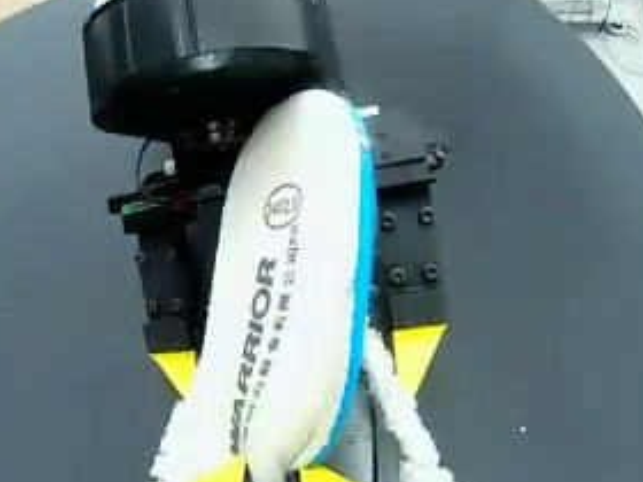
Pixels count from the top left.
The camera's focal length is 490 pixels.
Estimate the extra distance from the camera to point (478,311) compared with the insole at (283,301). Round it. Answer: 11 cm.
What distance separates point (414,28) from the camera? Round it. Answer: 33 cm.
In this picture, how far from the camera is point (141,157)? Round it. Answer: 28 cm.
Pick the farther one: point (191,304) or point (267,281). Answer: Point (191,304).
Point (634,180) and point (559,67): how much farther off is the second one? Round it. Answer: 5 cm.
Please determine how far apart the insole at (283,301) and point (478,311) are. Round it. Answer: 14 cm.
